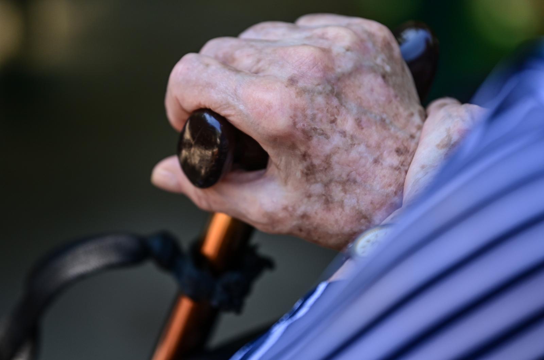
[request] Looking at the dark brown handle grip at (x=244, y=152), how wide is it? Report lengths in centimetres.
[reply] 2.9 cm
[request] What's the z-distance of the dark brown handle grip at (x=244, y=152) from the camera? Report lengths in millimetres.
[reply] 308 mm
